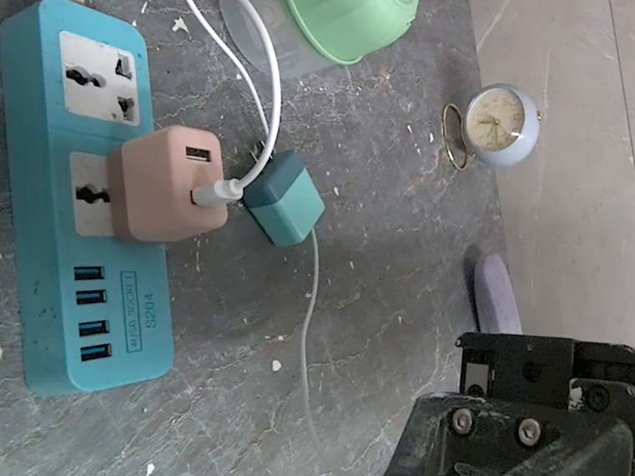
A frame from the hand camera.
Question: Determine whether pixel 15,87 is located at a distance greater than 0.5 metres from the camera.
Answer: nope

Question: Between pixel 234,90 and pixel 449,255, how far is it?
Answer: 0.300 metres

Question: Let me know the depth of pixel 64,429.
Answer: 0.275 metres

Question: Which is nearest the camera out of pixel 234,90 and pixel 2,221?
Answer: pixel 2,221

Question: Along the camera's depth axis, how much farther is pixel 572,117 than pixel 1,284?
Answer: 0.459 metres

